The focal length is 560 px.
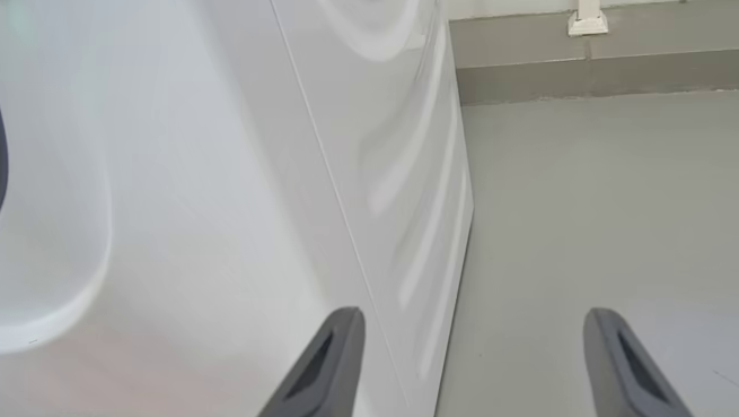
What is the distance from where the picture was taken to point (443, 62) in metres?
0.657

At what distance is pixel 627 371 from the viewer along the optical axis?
3.31 inches

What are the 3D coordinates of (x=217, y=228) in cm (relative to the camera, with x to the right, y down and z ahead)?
(-7.7, 1.1, 29.8)

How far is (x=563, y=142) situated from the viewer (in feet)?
3.064

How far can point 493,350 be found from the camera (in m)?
0.610

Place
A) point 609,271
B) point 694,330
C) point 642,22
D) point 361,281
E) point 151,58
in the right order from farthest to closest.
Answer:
point 642,22 > point 609,271 > point 694,330 > point 361,281 > point 151,58

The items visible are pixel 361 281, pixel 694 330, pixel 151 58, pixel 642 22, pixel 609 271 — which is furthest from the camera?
pixel 642 22

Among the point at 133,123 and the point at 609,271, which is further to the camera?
the point at 609,271

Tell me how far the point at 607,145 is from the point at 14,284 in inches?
32.11

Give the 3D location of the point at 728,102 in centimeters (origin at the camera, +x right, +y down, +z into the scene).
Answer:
(62.5, -19.1, 92.1)

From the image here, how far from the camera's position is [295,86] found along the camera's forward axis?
29.6 cm

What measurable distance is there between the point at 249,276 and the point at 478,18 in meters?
1.091

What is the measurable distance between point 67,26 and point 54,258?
18.1 cm

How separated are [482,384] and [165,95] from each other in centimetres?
44.8

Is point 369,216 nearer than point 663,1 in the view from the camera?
Yes

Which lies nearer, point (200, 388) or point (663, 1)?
point (200, 388)

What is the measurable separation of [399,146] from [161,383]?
25.2 centimetres

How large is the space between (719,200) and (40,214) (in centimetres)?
77.1

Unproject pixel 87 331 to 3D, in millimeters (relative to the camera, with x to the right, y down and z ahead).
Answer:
(-185, 82, 387)

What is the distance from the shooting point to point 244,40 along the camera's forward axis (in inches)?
10.05

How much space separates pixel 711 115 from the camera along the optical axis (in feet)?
2.948

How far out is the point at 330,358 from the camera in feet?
0.298

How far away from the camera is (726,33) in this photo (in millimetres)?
976
